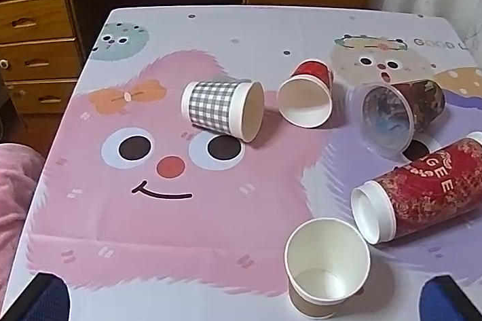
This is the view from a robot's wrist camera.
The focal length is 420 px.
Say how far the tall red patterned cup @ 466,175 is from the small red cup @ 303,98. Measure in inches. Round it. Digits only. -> 10
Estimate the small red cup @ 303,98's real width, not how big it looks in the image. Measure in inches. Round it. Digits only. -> 3
